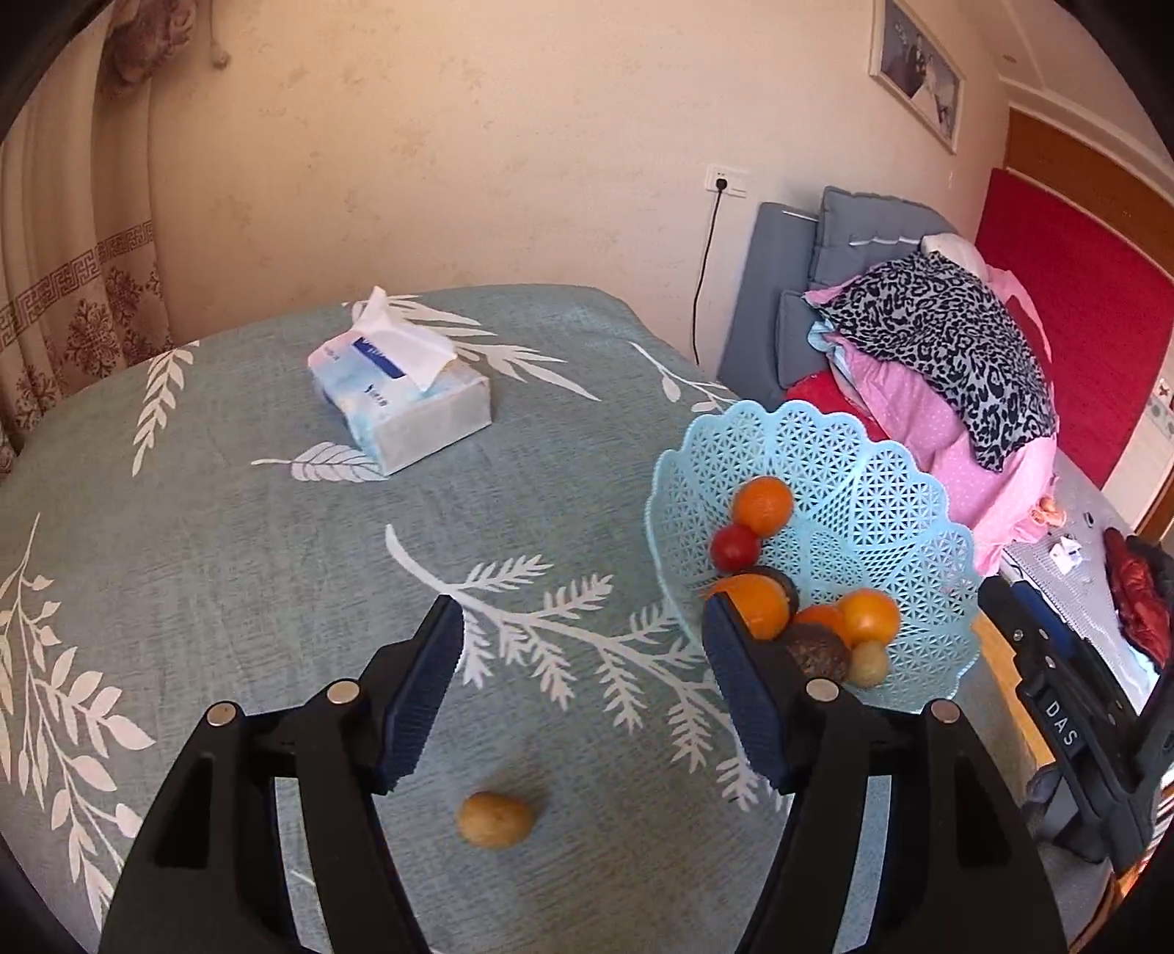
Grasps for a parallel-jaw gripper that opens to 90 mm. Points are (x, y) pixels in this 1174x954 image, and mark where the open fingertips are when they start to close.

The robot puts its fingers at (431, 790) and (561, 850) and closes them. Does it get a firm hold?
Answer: Yes

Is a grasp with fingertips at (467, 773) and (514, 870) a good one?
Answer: Yes

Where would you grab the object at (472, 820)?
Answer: [[451, 855], [540, 786]]

